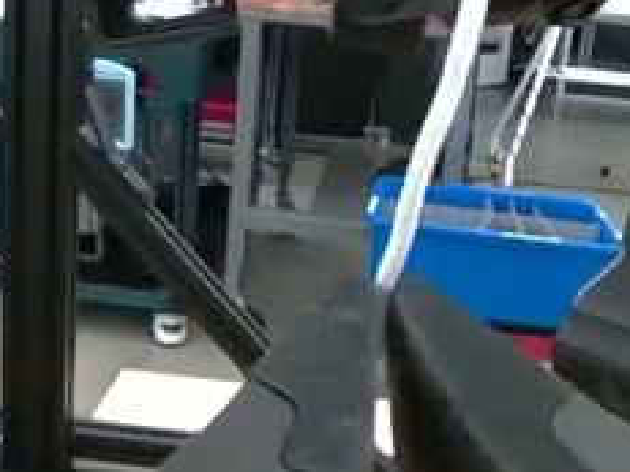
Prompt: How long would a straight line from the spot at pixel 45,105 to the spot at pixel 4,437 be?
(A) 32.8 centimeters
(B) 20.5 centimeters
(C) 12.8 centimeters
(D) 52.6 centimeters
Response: B

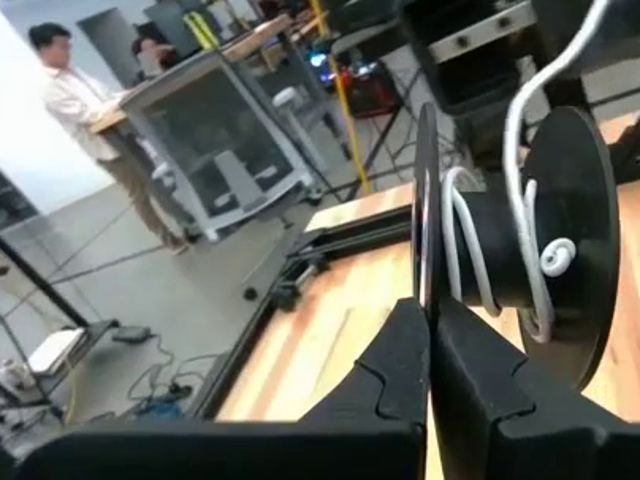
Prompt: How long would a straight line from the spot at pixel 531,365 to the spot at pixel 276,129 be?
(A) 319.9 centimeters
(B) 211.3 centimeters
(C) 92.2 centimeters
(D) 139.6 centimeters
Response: B

